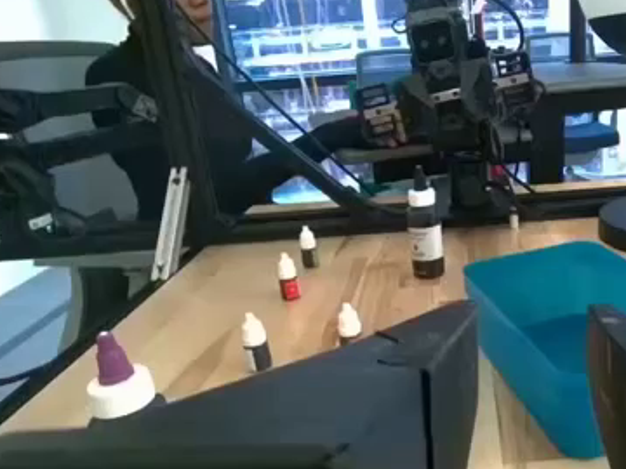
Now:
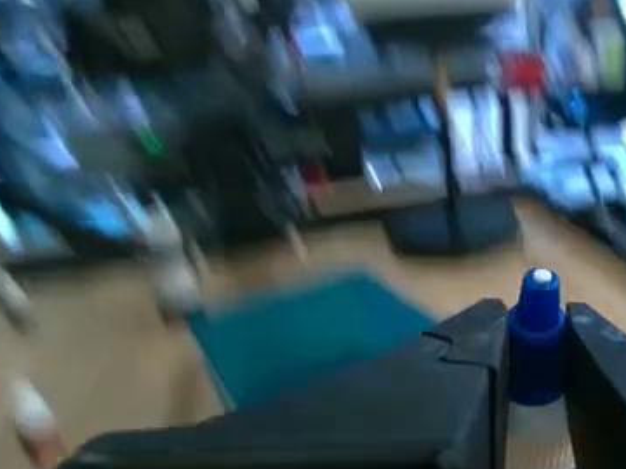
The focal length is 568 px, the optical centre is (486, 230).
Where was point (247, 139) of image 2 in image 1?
[483, 134]
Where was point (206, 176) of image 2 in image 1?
[446, 164]
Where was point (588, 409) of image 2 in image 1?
on the gripper
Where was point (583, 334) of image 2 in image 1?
on the gripper
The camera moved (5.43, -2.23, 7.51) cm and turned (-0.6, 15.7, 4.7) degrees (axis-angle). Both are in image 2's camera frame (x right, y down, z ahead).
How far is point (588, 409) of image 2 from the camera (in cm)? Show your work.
Match in image 1: it moves with the camera, so can't triangulate
Depth by eye: about 8.2 cm
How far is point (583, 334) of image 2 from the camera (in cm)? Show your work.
Match in image 1: it moves with the camera, so can't triangulate
Depth by eye: about 8.9 cm
